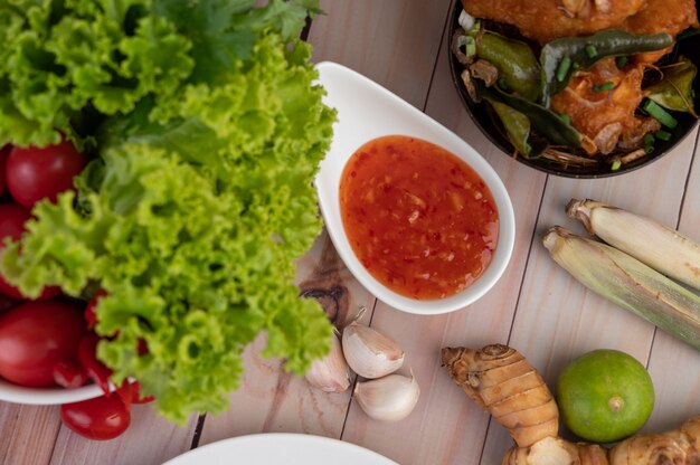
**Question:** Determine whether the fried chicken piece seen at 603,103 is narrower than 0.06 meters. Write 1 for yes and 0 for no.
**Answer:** 1

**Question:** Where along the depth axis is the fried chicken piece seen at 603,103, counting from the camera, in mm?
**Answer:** 556 millimeters

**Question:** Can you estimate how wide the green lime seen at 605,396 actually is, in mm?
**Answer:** 46 millimeters

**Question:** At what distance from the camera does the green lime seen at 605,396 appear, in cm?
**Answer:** 58 centimeters

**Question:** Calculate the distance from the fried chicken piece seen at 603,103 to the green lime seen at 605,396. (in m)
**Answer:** 0.14 meters

